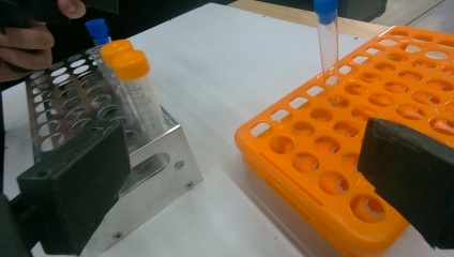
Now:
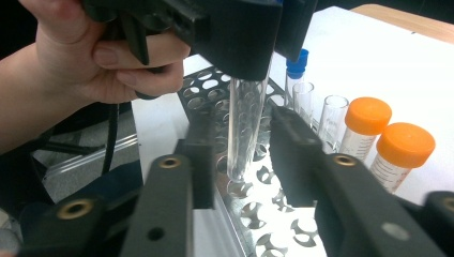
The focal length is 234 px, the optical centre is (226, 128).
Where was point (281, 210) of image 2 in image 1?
hidden
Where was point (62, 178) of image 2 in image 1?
out of view
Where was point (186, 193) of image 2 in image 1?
on the gripper
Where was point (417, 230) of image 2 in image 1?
on the gripper
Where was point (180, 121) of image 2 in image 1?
hidden
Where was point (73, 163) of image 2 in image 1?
out of view
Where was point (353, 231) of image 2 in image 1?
on the gripper
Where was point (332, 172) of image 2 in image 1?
on the gripper
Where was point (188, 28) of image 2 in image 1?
moved
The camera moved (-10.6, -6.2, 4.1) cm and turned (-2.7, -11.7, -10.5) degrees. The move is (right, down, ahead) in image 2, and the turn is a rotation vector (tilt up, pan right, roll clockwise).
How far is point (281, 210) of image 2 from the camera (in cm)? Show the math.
In image 1: hidden, so can't triangulate
Depth by eye ≈ 14.9 cm
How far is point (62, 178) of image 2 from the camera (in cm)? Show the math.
In image 1: out of view, so can't triangulate
Depth by eye ≈ 119.3 cm
